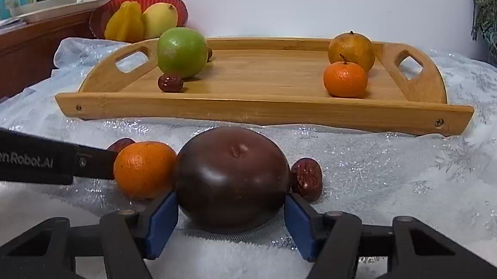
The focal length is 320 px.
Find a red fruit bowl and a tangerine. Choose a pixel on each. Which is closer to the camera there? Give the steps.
Red fruit bowl: pixel (101, 13), depth ≈ 66.8 cm
Tangerine: pixel (144, 167), depth ≈ 16.5 cm
Depths: 16.5 < 66.8
Closer: tangerine
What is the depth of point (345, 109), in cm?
23.0
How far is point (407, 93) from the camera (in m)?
0.281
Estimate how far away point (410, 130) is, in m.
0.224
